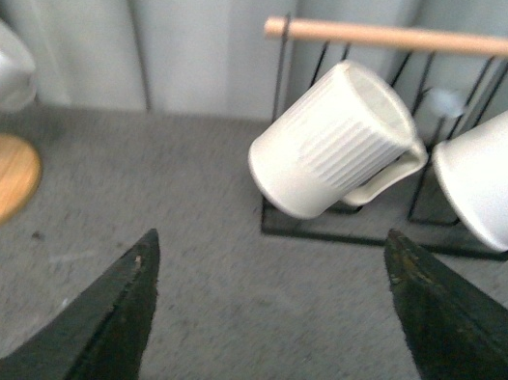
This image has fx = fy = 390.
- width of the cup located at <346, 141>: 12 cm.
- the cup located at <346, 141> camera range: 24 cm.
